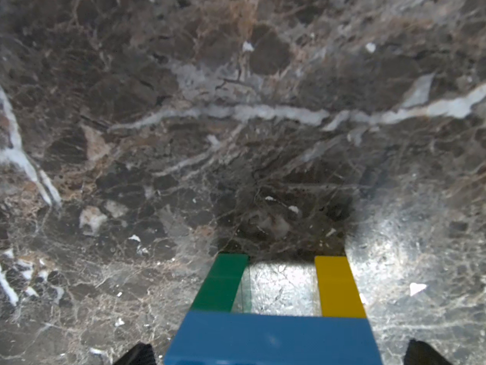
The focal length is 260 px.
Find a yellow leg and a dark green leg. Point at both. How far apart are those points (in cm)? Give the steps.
Yellow leg: at (339, 289), depth ≈ 10.2 cm
Dark green leg: at (221, 287), depth ≈ 10.5 cm
Difference across the image ≈ 4.7 cm
Depth difference = 10.5 − 10.2 = 0.3 cm
Distance = √(difference across the image² + depth difference²) = √(4.7² + 0.3²) = 4.7 cm
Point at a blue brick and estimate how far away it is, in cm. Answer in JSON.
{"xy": [273, 343], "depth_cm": 7.9}
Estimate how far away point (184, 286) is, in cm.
13.7
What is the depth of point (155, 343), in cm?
15.2
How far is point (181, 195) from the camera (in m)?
0.12
